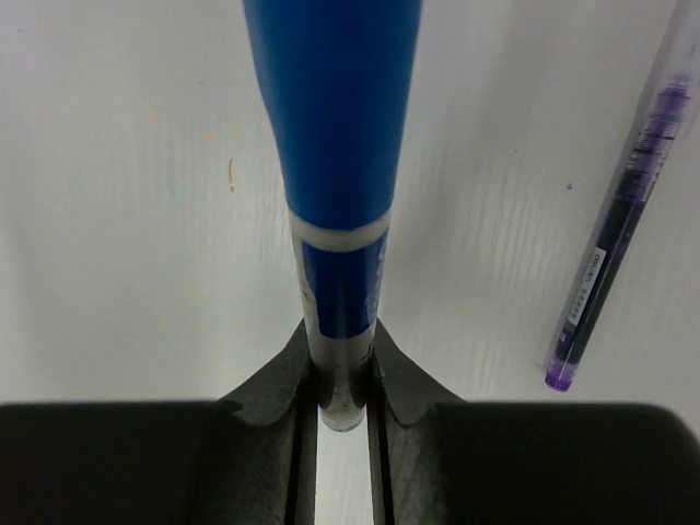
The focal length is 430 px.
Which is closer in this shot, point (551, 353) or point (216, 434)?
point (216, 434)

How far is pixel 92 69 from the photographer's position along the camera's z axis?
0.556 ft

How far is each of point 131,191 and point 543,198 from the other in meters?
0.166

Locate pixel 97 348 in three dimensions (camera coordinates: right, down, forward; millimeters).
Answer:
(-126, 43, 214)

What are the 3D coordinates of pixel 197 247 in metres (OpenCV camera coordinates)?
(-0.065, -0.007, 0.185)

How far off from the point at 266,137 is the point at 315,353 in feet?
0.332

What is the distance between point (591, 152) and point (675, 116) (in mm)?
25

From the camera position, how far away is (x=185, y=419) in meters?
0.033

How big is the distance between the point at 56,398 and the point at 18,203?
10.8 centimetres

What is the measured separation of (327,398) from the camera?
0.107 m

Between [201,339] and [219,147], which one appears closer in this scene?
[219,147]

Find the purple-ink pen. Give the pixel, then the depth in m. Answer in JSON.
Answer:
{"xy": [618, 224], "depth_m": 0.144}

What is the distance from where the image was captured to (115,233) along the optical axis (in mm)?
191

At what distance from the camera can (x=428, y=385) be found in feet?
0.284

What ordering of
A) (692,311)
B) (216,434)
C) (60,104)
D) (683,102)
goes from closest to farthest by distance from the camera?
(216,434) < (683,102) < (692,311) < (60,104)

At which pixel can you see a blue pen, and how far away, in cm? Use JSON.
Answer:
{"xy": [334, 132], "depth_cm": 5.2}

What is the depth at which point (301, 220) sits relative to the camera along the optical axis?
0.064 metres

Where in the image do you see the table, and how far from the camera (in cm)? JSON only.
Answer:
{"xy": [120, 273], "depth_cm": 19.7}

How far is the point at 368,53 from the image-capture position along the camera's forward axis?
46 millimetres

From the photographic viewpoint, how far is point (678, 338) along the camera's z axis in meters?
0.159
